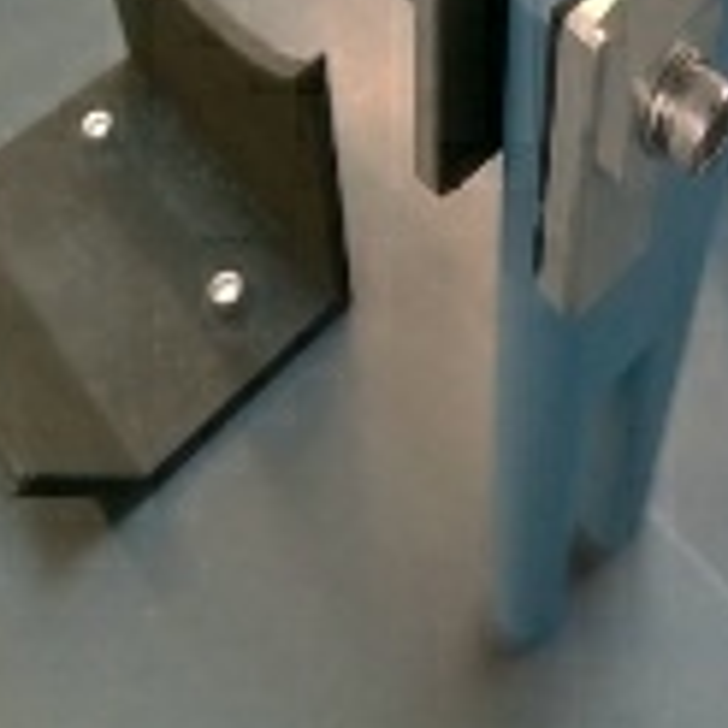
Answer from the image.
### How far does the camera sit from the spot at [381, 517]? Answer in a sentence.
The spot at [381, 517] appears at a camera distance of 0.264 m.

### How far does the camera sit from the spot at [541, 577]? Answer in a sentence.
The spot at [541, 577] appears at a camera distance of 0.225 m.

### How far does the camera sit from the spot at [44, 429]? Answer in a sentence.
The spot at [44, 429] appears at a camera distance of 0.256 m.

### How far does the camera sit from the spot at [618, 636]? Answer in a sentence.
The spot at [618, 636] appears at a camera distance of 0.242 m.

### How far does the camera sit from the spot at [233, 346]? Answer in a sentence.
The spot at [233, 346] appears at a camera distance of 0.287 m.

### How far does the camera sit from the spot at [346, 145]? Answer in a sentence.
The spot at [346, 145] appears at a camera distance of 0.333 m.

